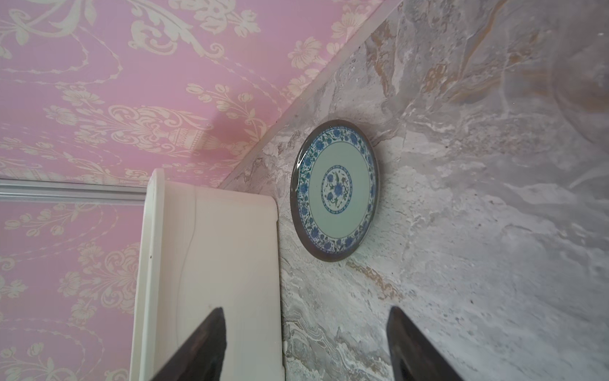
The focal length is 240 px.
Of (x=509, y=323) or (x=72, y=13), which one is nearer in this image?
(x=509, y=323)

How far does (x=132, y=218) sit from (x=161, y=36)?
0.56 m

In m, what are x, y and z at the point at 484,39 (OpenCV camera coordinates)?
(0.132, -0.104, 0.178)

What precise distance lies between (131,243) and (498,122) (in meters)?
0.80

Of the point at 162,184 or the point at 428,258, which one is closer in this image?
the point at 428,258

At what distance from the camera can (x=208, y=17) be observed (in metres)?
0.27

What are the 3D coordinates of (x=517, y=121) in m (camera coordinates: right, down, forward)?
(0.140, -0.043, 0.160)

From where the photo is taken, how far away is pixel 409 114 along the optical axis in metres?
0.22

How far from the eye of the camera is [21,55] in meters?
0.28

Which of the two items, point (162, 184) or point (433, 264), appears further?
point (162, 184)

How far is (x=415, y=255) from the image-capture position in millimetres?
210

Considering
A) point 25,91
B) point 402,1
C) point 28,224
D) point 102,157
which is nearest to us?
point 402,1

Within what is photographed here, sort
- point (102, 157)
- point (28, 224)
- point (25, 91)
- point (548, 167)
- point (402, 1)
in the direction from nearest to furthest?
point (548, 167) < point (402, 1) < point (25, 91) < point (102, 157) < point (28, 224)

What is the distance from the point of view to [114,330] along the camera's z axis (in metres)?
0.60

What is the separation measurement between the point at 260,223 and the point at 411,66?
0.906ft

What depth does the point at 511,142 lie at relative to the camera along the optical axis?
16.2cm

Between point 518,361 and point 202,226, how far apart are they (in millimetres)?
318

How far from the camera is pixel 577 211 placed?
13.7 centimetres

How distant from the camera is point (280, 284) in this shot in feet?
1.27

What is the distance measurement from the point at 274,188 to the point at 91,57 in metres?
0.29

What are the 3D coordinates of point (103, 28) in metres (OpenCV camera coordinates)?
(-0.222, -0.166, 0.262)

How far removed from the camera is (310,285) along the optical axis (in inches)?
12.82

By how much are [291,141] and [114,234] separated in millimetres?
580
